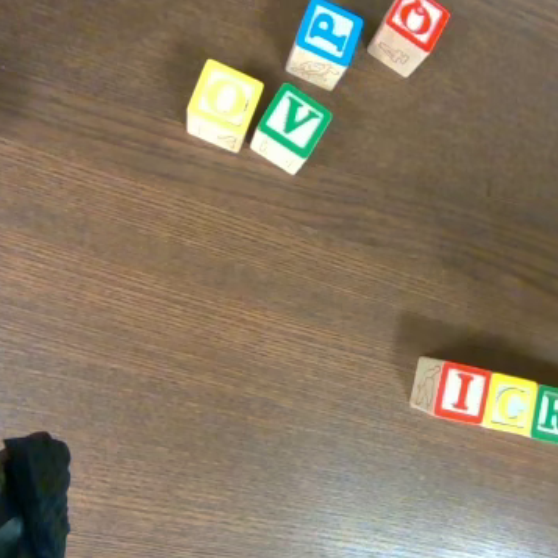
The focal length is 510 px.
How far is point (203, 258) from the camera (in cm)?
27.2
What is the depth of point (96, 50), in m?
0.27
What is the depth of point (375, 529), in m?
0.29
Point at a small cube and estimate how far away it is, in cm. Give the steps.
Pixel: (228, 91)
Opposite edges: (208, 140), (237, 71)
Apparent size = sqrt((237 - 208)^2 + (140 - 71)^2) = 75 px
Actual size ≈ 3.8 cm
Distance from the camera = focal length * actual size / apparent size = 510 * 3.8 / 75 = 25.8 cm
